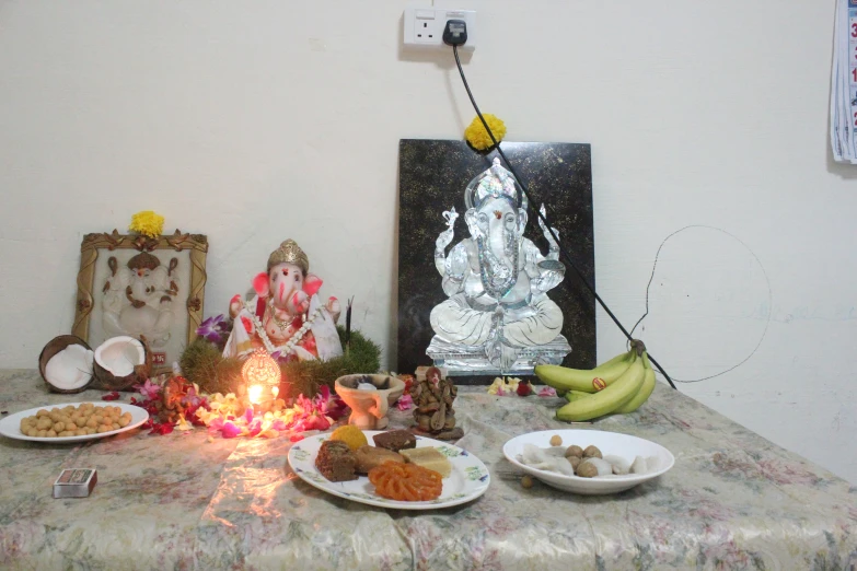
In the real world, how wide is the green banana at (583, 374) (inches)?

1.5 in.

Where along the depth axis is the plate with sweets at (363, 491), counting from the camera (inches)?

49.1 in.

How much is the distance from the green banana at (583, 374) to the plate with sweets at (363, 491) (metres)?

0.514 m.

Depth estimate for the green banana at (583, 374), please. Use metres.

1.611 m.

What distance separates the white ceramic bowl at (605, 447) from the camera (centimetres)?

138.5 cm.

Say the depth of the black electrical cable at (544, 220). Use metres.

1.842 m.

